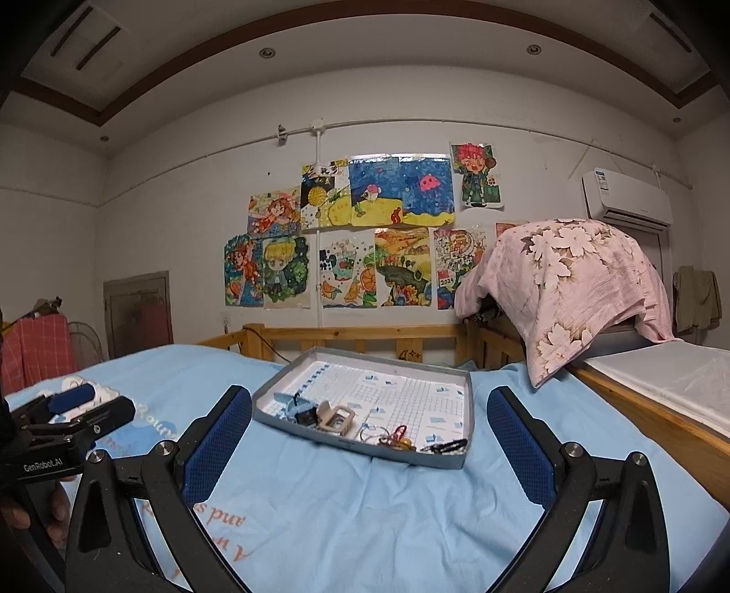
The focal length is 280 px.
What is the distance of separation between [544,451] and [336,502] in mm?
284

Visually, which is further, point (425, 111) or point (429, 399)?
point (425, 111)

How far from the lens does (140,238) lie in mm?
1452

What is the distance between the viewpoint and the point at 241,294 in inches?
54.29

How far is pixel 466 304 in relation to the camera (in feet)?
3.458

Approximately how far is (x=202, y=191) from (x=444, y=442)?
1735 mm

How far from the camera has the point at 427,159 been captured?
1229 mm

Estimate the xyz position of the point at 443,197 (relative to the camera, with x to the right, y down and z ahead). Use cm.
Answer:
(36.3, -52.5, 123.6)

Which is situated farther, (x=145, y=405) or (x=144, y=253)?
(x=144, y=253)

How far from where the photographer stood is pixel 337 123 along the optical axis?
1257 mm

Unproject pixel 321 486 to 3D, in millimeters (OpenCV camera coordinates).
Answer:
(-57, 220, 294)

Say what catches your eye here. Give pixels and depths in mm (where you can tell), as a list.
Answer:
- pale blue bedsheet [365,511]: 245 mm
- shallow grey cardboard tray [466,411]

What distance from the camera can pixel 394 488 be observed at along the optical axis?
0.288 m

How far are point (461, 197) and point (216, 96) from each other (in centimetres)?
172.6

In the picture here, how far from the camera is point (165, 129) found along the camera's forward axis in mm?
1371

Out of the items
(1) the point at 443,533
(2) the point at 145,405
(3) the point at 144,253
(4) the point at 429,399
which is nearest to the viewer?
(1) the point at 443,533

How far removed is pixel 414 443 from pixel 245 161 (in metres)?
1.595

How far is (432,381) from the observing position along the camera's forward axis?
0.556 meters
